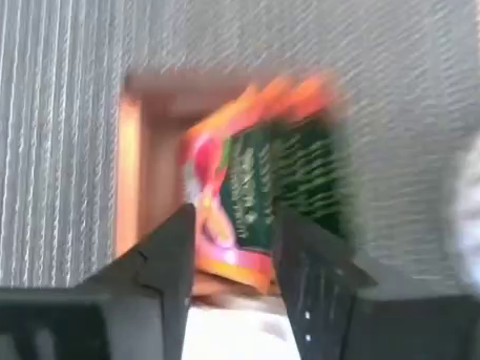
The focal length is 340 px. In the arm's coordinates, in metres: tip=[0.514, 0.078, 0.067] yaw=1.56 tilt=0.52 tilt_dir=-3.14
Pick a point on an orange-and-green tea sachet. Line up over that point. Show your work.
Orange-and-green tea sachet: at (261, 192)
Spot straight below the gripper: (230, 230)
Offset right in the picture ≈ 0.011 m
Offset up in the picture ≈ 0.013 m
Picture right, in the arm's axes = (cos(yaw), sin(yaw)) = (cos(1.56), sin(1.56)) = (0.011, 1.000)
Picture up, in the arm's axes = (-sin(yaw), cos(yaw)) = (-1.000, 0.011)
Move = offset right × picture right + offset up × picture up = 0.011 × (0.011, 1.000) + 0.013 × (-1.000, 0.011) = (-0.013, 0.011) m
Target = tip + move = (0.514, 0.078) + (-0.013, 0.011) = (0.501, 0.089) m
Distance to move = √((-0.013)² + 0.011²) = 0.017 m
Lined up before the move (within 0.02 m)? 0.017 < 0.02, so yes
